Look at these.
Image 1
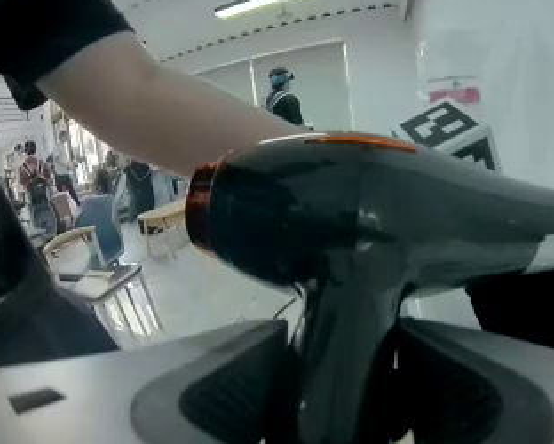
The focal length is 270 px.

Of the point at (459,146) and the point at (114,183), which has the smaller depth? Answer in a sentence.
Between the point at (459,146) and the point at (114,183), the one closer to the camera is the point at (459,146).
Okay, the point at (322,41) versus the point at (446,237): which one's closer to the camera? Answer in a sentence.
Depth-wise, of the point at (322,41) and the point at (446,237), the nearer is the point at (446,237).
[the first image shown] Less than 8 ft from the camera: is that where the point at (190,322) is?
Yep
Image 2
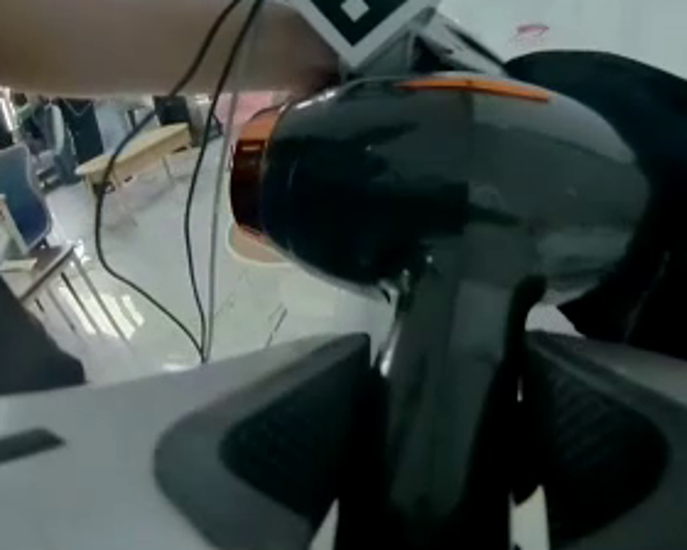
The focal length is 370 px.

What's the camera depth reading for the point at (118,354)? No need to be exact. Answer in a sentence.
Measured from the camera, the point at (118,354) is 5 ft away.
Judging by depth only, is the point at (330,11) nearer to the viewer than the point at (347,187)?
Nope
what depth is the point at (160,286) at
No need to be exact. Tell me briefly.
The point at (160,286) sits 6 ft from the camera.
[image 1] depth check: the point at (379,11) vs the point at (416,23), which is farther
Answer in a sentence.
Of the pair the point at (379,11) and the point at (416,23), the one farther out is the point at (379,11).
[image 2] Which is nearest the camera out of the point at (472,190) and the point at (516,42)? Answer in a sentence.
Of the point at (472,190) and the point at (516,42), the camera is closer to the point at (472,190).
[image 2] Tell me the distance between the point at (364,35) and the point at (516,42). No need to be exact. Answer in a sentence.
The distance separating the point at (364,35) and the point at (516,42) is roughly 3 ft.
